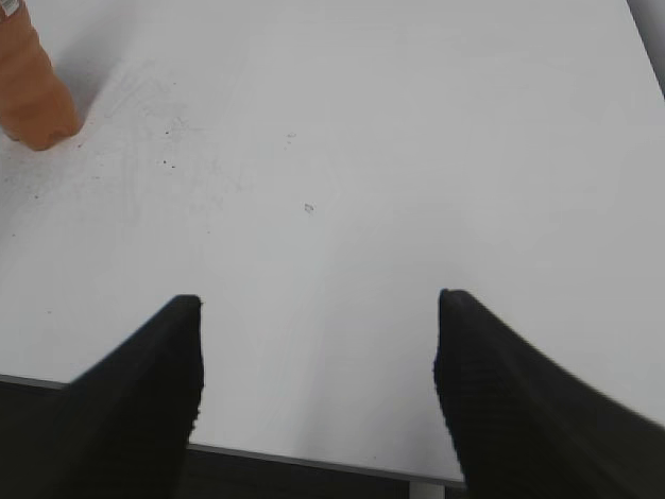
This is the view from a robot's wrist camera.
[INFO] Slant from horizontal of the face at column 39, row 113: 90 deg
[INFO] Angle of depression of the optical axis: 56 deg
